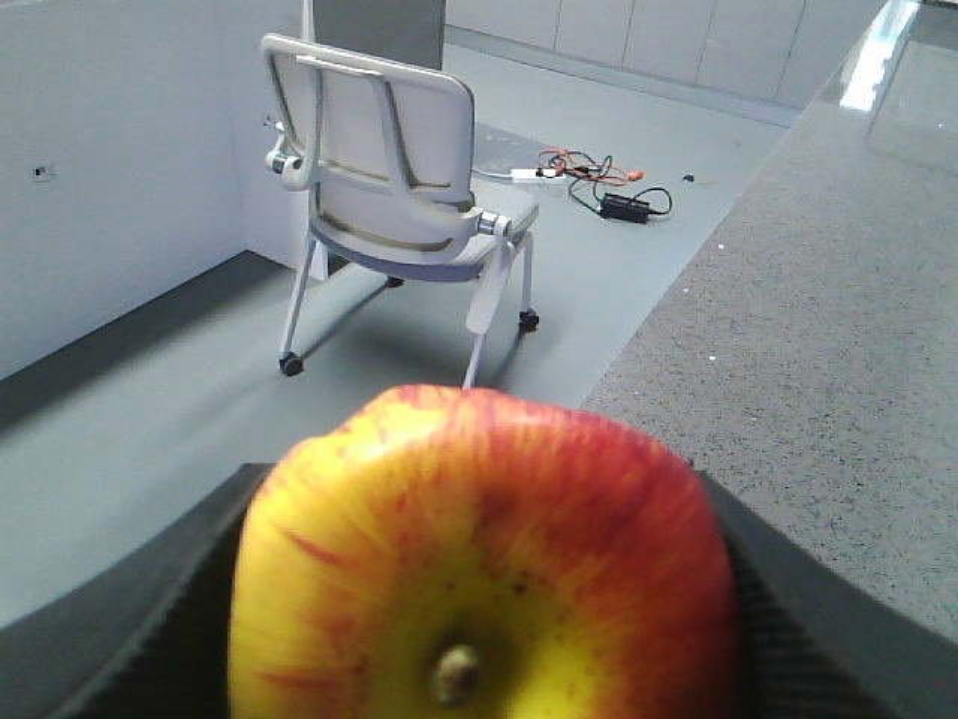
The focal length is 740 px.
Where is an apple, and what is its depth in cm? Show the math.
Location: (470, 553)
Edge pixels: (240, 552), (725, 552)
Size in the image = 725 - 240 = 485 px
Actual size ≈ 6.0 cm
Distance = focal length · actual size / size in the image = 740 · 6.0 / 485 = 9.2 cm
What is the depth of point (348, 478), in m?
0.088
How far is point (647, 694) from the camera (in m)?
0.085
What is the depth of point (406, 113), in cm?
130.6
